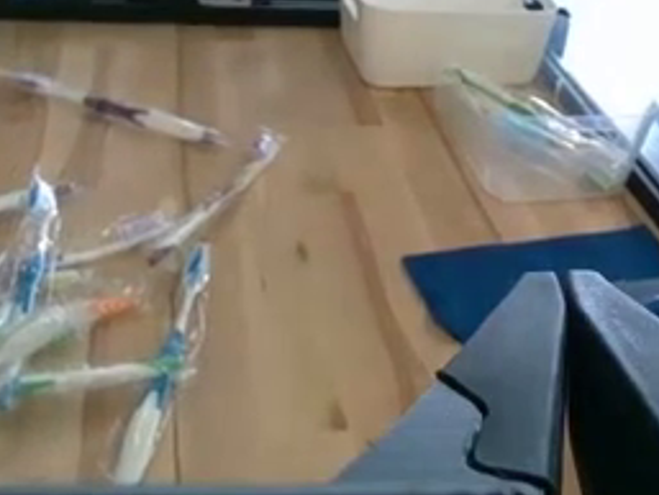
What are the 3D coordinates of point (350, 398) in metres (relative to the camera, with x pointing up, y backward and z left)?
(-0.083, -0.480, -0.014)

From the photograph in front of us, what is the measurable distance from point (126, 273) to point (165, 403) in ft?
0.371

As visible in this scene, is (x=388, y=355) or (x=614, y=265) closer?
(x=388, y=355)

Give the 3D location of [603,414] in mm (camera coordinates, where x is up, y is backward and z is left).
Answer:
(-17, -84, -28)

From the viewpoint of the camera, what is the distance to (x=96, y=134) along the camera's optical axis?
67.7 cm

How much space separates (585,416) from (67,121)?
652 mm

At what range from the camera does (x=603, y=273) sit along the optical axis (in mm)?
574

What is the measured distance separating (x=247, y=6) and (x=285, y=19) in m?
0.040

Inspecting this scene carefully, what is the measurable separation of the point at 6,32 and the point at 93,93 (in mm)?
144

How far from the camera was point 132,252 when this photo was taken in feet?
1.856

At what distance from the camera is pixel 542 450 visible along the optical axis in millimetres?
63

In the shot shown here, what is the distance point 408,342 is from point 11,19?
0.535 m

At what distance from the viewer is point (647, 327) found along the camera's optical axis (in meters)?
0.084

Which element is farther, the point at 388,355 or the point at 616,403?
the point at 388,355

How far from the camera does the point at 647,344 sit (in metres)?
0.080

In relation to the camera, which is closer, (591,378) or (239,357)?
(591,378)

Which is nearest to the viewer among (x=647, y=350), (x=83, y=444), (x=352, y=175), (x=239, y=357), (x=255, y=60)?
(x=647, y=350)

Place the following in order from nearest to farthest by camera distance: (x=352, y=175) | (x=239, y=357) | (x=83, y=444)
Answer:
(x=83, y=444) < (x=239, y=357) < (x=352, y=175)

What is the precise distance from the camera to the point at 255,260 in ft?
1.872

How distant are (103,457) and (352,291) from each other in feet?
0.585

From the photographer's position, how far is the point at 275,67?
0.795m

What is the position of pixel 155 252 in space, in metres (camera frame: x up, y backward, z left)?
(-0.002, -0.566, 0.107)

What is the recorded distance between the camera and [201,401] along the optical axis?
0.476 metres
